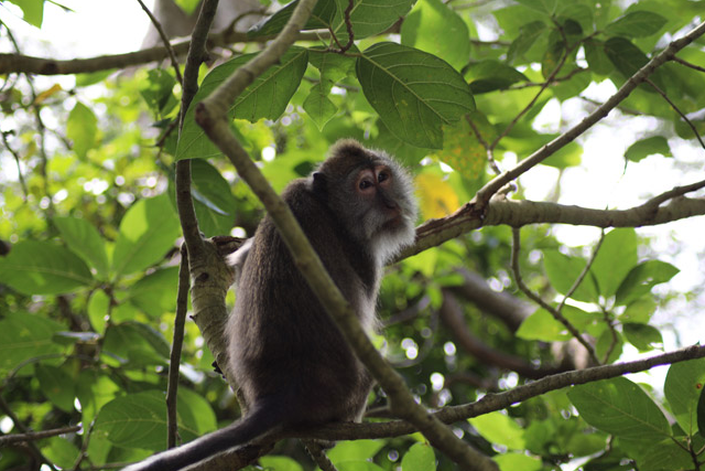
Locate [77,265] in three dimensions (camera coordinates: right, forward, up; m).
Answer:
(-1.32, 3.13, -0.14)

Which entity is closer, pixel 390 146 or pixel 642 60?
pixel 642 60

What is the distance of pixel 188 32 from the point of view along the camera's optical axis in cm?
541

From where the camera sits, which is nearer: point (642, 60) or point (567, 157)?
point (642, 60)

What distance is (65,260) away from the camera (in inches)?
122

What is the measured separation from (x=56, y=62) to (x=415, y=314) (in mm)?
4294

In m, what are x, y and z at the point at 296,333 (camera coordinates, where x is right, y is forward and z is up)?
(-0.21, 2.43, -0.36)

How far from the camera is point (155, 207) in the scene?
3157 millimetres

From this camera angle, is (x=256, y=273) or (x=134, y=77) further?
(x=134, y=77)

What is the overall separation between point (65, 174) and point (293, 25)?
4.92m

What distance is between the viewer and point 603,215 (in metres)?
2.80

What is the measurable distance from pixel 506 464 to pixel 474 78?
5.74 feet

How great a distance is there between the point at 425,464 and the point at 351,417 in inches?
13.6

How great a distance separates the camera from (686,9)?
10.6 feet

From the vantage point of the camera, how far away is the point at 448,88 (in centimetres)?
212

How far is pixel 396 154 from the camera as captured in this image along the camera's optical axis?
366 centimetres

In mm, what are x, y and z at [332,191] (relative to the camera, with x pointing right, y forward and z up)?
(-102, 3286, 220)

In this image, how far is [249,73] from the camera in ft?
4.05

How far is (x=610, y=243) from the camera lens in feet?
10.2

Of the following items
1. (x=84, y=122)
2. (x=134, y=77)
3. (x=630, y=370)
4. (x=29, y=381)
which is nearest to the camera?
(x=630, y=370)

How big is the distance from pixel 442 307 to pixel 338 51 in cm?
455

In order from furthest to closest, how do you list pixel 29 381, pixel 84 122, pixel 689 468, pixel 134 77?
pixel 134 77, pixel 29 381, pixel 84 122, pixel 689 468

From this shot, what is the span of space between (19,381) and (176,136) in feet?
9.32
